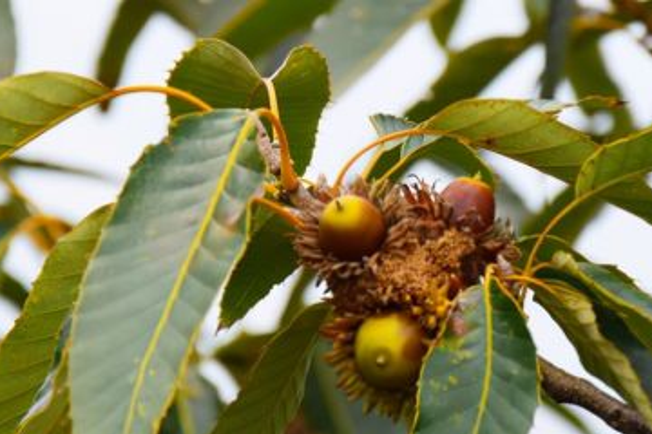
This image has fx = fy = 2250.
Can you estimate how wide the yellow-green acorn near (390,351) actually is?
0.019 meters.

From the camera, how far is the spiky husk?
0.637 meters.

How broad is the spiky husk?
0.051 meters.

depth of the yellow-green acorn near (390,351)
0.628 meters.

